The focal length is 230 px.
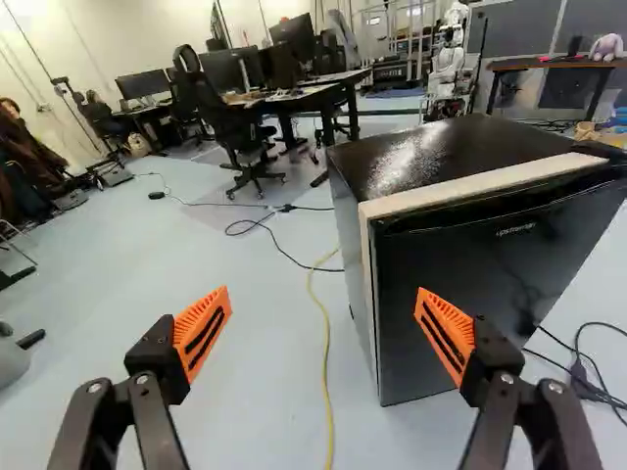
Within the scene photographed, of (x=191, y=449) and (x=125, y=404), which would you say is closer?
(x=125, y=404)

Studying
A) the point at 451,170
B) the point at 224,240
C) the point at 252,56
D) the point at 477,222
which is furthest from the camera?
the point at 252,56

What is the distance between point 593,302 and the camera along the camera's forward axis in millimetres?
1001

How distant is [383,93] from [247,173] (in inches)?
174.25

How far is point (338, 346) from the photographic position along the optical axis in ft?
3.368

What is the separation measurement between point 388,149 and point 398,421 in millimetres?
867

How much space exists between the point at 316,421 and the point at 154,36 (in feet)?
19.654

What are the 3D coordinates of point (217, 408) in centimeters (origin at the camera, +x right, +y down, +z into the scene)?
(-42.3, 64.1, 91.4)

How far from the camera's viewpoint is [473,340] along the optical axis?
0.405ft

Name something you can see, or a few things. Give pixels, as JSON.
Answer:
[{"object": "yellow cable", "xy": [324, 377]}]

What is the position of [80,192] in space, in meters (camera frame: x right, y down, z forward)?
(-3.450, -0.768, 3.214)

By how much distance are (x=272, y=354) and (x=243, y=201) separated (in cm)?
166.0

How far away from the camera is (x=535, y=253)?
434 millimetres

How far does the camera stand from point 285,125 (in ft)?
10.632

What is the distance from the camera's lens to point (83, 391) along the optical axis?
3.81 inches

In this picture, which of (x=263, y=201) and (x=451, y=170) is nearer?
(x=451, y=170)

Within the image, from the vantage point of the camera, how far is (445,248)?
0.384 m

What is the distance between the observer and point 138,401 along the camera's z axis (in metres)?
0.095
